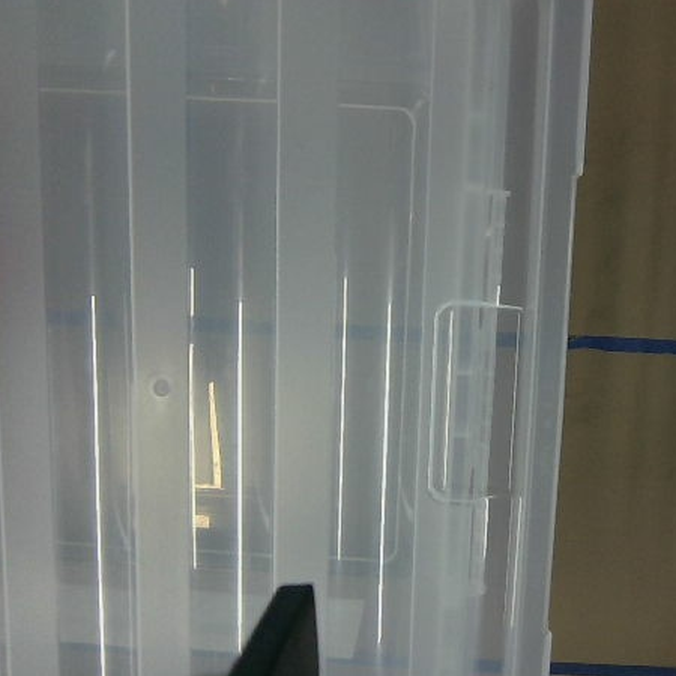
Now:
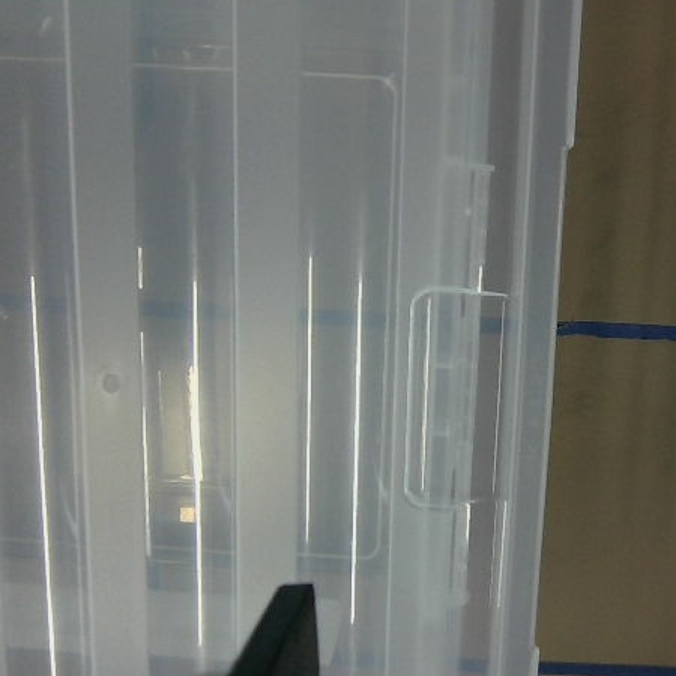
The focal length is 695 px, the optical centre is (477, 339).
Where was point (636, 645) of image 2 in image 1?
[646, 643]
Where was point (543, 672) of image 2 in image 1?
[554, 671]
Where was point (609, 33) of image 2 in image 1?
[616, 76]
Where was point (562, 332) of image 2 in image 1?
[571, 345]
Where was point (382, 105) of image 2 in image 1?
[411, 141]
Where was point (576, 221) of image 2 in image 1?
[587, 245]
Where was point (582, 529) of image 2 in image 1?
[594, 531]
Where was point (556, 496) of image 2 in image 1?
[570, 500]
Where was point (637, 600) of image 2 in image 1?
[647, 599]
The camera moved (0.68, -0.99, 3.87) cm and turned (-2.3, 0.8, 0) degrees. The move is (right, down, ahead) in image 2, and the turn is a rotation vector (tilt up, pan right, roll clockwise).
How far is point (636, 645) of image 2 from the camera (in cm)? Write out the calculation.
Match in image 1: (646, 643)
Lens distortion: small
With the camera's turn undone = (646, 643) rotated by (2.3, -0.8, 0) degrees = (633, 609)
Shift in y = 609 - 645 = -36 px
Pixels from centre = 609 - 339 = 270 px
Depth = (focal length · move down - pixels from centre · move ahead) / shift = (695 · (-0.99) - 270 · 3.87) / (-36) = (-688.05 - 1044.9) / (-36) = -1732.95 / (-36) = 48.1 cm
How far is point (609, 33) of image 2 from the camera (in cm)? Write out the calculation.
Match in image 1: (616, 76)
Lens distortion: small
With the camera's turn undone = (616, 76) rotated by (2.3, -0.8, 0) degrees = (608, 44)
Shift in y = 44 - 33 = 11 px
Pixels from centre = 44 - 339 = -295 px
Depth = (focal length · move down - pixels from centre · move ahead) / shift = (695 · (-0.99) - (-295) · 3.87) / 11 = (-688.05 - (-1141.65)) / 11 = 453.6 / 11 = 41.2 cm
